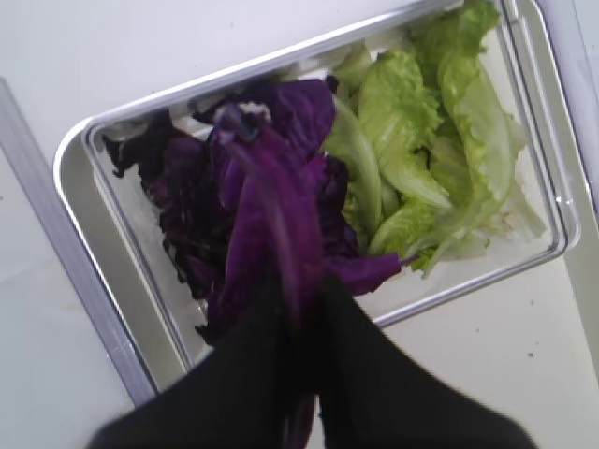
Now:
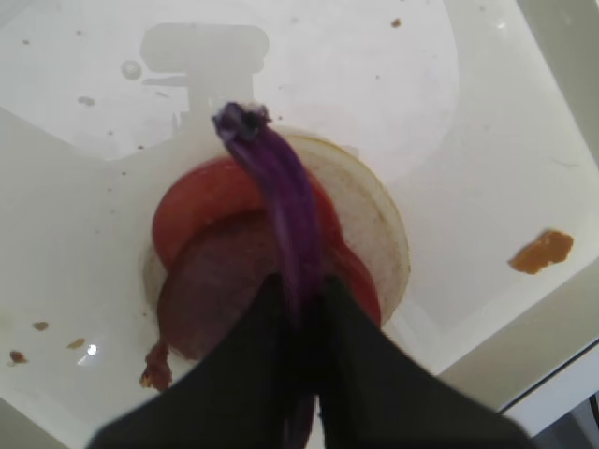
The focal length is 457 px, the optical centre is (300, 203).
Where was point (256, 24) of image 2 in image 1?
[467, 342]
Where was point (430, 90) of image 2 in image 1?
[542, 393]
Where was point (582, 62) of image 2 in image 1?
out of view
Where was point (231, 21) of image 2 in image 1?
[456, 337]
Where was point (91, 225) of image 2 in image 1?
hidden
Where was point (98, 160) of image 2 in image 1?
hidden
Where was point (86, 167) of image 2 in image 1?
hidden
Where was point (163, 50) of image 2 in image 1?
[419, 343]
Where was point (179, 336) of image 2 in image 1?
out of view
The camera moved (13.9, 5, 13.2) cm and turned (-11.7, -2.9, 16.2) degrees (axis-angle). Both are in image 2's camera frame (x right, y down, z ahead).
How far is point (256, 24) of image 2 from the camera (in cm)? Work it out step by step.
Same point in image 1: (467, 342)
Lens distortion: small
Corrected for the turn = (467, 342) rotated by (11.7, 2.9, -16.2) degrees = (507, 194)
Disparity in x = 507 - 256 = 251 px
Pixels from centre = 507 - 300 = 207 px
Depth = (focal length · move right - pixels from centre · move ahead) / disparity = (457 · 13.9 - 207 · 13.2) / 251 = (6352.3 - 2732.4) / 251 = 3619.9 / 251 = 14.4 cm
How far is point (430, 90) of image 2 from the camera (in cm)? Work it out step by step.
Same point in image 1: (542, 393)
Lens distortion: small
Corrected for the turn = (542, 393) rotated by (11.7, 2.9, -16.2) degrees = (590, 221)
Disparity in x = 590 - 430 = 160 px
Pixels from centre = 590 - 300 = 290 px
Depth = (focal length · move right - pixels from centre · move ahead) / disparity = (457 · 13.9 - 290 · 13.2) / 160 = (6352.3 - 3828) / 160 = 2524.3 / 160 = 15.8 cm
